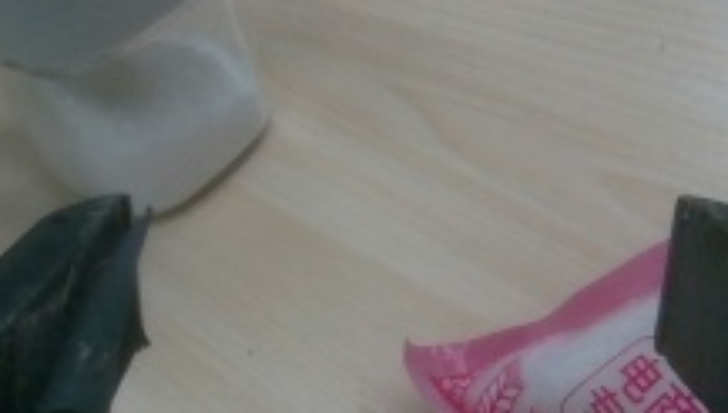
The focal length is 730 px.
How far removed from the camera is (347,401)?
193 millimetres

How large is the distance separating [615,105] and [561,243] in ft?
0.215

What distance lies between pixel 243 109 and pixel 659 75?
0.148 meters

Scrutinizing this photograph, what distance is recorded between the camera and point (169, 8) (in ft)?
0.682

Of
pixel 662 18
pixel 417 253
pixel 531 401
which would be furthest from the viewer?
pixel 662 18

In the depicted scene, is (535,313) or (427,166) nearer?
(535,313)

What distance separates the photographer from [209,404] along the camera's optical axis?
0.652 ft

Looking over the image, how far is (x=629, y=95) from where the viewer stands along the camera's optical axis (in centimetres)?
25.8

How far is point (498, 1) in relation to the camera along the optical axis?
310mm

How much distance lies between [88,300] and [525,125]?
19.9 centimetres

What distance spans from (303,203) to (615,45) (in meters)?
0.134

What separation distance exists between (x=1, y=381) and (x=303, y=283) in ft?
0.532

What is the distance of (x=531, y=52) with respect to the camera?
11.15 inches

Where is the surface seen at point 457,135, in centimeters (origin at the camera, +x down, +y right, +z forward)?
(-2.5, 3.3, 25.7)

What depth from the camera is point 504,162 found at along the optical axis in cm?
24.4

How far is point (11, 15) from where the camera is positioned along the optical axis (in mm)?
190

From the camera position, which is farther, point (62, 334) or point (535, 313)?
point (535, 313)

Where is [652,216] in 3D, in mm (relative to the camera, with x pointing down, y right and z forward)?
(3, 85, 220)

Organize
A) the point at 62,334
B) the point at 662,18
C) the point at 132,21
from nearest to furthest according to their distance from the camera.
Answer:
the point at 62,334 → the point at 132,21 → the point at 662,18

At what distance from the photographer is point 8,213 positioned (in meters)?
0.264

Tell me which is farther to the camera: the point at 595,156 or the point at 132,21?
the point at 595,156

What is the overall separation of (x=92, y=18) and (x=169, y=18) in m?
0.024

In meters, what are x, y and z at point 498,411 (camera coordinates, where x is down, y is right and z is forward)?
(0.044, 0.029, 0.160)
